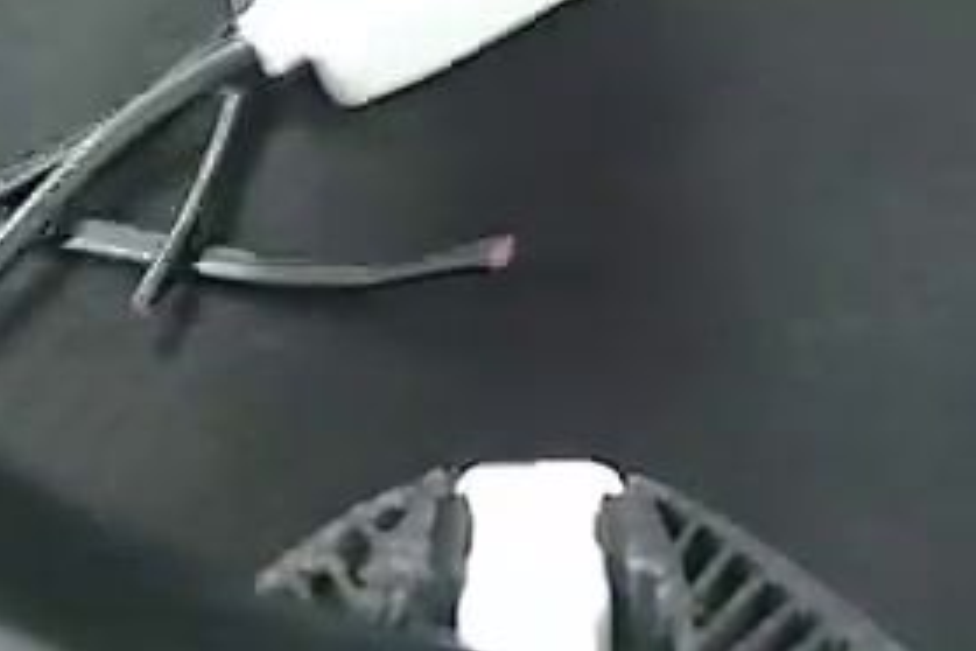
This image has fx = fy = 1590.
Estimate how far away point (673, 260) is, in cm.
23.6
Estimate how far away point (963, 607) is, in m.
0.215
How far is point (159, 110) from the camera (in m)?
0.247
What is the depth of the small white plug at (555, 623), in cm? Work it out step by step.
Actual size ≈ 1.1 cm
Opposite edges: (456, 623), (610, 623)
Size in the image = 610 - 456 = 154 px
Distance = focal length × actual size / size in the image = 1590 × 1.1 / 154 = 11.4 cm
